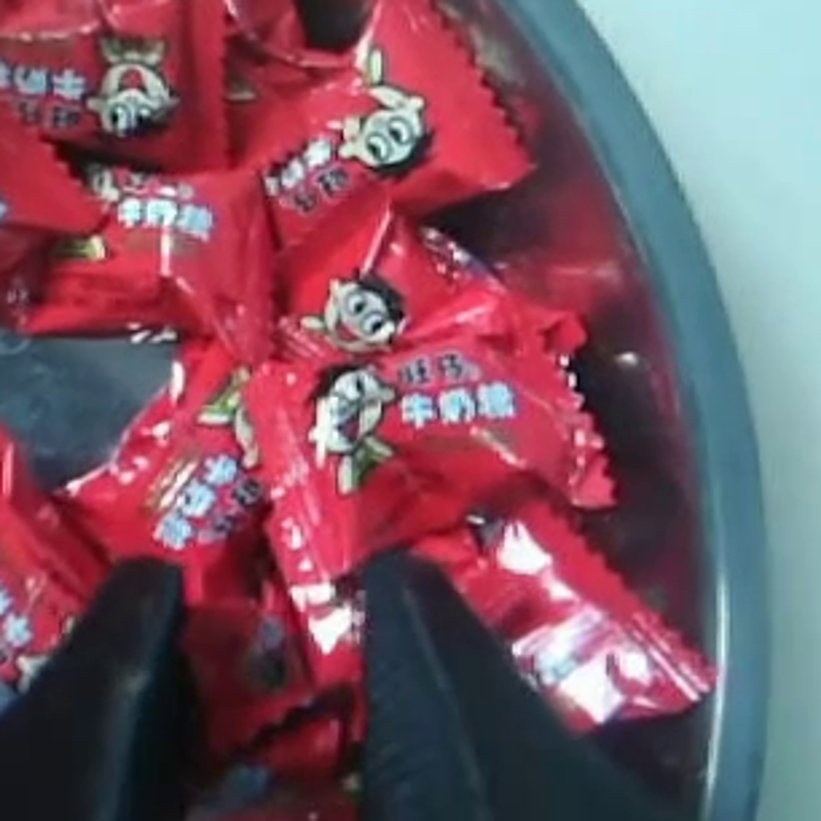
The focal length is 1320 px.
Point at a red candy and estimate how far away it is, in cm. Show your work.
Position in the image: (175, 258)
Edge pixels: (64, 243), (267, 268)
Size in the image = sqrt((267 - 64)**2 + (268 - 243)**2) = 205 px
Actual size ~ 2.8 cm
Depth = focal length * actual size / size in the image = 1320 * 2.8 / 205 = 18.0 cm
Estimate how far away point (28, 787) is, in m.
0.079
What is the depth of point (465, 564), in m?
0.161
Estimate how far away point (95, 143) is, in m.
0.179
